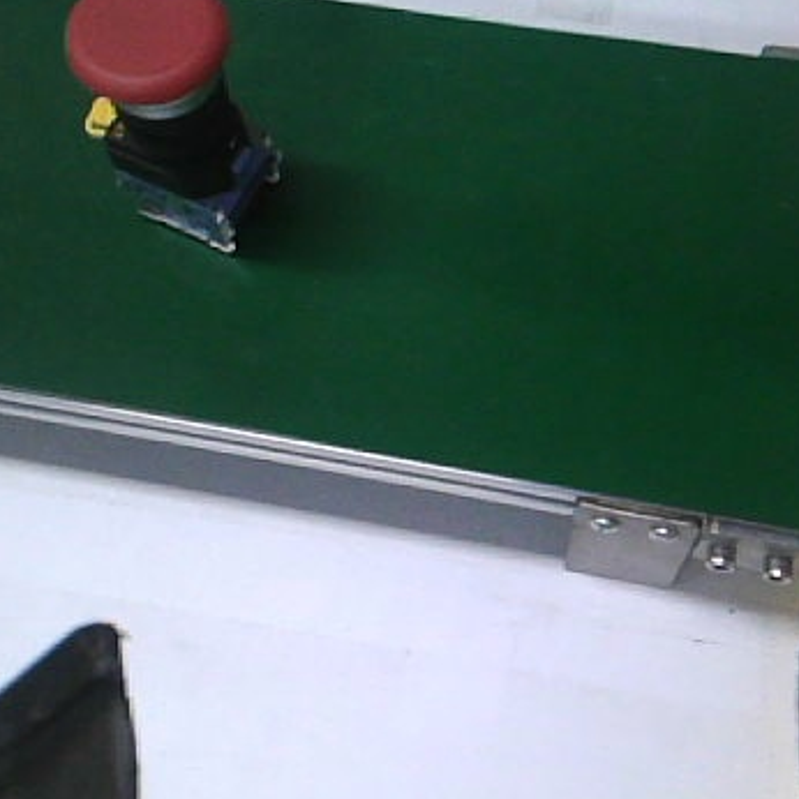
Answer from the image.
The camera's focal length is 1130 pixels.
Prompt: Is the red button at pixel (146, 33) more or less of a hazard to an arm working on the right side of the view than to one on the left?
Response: less

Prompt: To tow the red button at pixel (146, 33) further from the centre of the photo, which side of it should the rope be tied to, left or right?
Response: left

